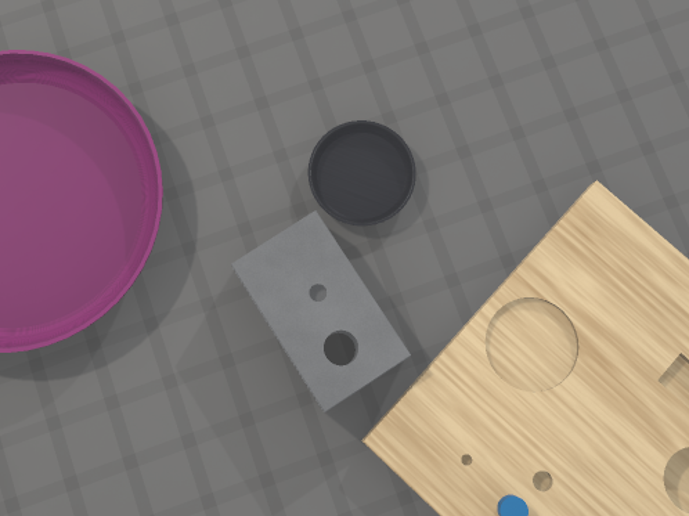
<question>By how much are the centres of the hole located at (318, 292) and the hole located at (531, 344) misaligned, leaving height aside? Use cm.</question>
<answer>11.5 centimeters</answer>
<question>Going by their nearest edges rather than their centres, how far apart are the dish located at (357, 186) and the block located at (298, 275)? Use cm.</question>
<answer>0.6 centimeters</answer>
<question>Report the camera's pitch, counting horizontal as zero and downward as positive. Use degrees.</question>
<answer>82°</answer>
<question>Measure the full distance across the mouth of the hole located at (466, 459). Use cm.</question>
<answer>0.6 centimeters</answer>
